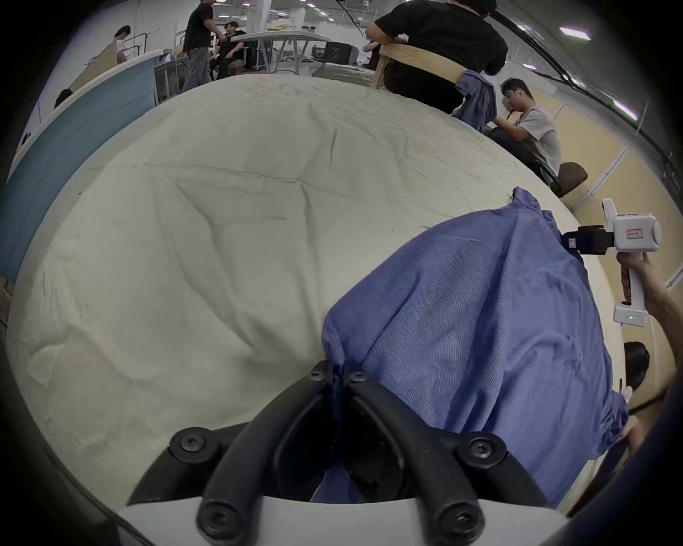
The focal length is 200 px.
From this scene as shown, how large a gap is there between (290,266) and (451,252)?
114 mm

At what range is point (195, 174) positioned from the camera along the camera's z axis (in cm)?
13.6

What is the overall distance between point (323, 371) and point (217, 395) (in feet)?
0.176

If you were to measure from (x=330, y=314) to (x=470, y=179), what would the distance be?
10.89 inches

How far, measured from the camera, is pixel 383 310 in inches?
4.23

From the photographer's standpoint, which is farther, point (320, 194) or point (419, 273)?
point (320, 194)

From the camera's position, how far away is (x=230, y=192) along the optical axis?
13.2 cm

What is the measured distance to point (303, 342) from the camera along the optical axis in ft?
0.309

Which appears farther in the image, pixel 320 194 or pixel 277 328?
pixel 320 194

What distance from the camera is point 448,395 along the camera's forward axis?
91mm

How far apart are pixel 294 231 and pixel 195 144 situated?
18.7cm

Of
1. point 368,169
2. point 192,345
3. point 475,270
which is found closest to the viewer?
point 192,345

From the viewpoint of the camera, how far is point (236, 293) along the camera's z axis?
0.099 metres

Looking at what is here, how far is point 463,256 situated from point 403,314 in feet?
0.243

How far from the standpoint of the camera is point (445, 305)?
0.114 m

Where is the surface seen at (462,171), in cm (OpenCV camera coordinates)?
(17.8, -15.1, 23.7)

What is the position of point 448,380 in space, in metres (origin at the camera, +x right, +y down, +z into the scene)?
(0.060, 0.060, 0.094)

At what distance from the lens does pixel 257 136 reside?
0.180m

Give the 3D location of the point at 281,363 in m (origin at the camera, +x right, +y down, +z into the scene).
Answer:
(-0.028, 0.042, 0.087)

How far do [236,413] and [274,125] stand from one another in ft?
0.930

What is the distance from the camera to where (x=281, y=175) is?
15.0 centimetres

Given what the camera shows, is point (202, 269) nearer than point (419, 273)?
Yes

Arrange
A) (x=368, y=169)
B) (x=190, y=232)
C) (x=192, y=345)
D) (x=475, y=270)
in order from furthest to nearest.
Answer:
(x=368, y=169) > (x=475, y=270) > (x=190, y=232) > (x=192, y=345)
